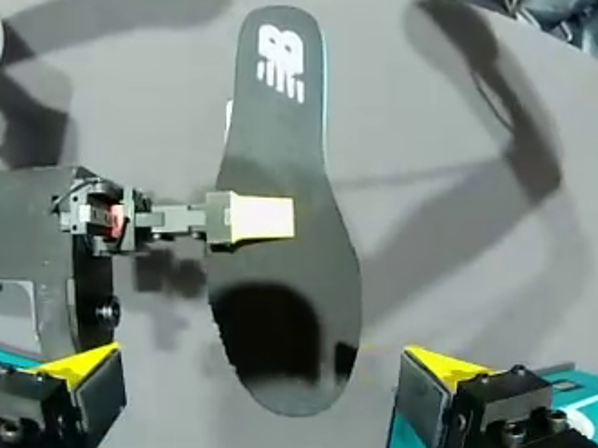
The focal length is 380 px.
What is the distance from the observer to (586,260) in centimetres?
54.1

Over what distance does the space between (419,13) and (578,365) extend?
0.668 m

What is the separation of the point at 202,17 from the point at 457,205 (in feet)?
1.444

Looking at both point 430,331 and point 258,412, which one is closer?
point 258,412

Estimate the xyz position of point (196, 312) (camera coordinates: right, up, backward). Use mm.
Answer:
(-120, -105, -434)

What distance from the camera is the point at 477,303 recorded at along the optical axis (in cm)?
49.5

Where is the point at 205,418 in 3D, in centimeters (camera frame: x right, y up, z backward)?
(-11.3, -24.1, -42.3)

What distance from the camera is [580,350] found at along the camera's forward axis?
0.528m

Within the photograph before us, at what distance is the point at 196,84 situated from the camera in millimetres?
456

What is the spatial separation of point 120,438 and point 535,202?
0.690 m

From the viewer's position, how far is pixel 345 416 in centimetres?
45.1

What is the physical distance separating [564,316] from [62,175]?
27.48 inches

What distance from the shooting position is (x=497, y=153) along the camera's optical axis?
20.48 inches

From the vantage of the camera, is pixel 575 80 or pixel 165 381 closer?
pixel 165 381

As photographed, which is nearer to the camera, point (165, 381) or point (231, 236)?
point (231, 236)

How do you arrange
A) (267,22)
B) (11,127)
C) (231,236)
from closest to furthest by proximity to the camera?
(231,236) → (267,22) → (11,127)

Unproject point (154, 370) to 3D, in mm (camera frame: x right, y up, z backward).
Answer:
(-172, -179, -418)

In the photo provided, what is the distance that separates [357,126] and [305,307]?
331 mm

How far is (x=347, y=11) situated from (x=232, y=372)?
0.517m

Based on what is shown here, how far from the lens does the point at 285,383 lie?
206 mm

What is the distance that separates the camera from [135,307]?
1.383ft

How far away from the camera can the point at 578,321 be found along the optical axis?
0.530 metres

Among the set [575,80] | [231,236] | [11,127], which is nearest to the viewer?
[231,236]
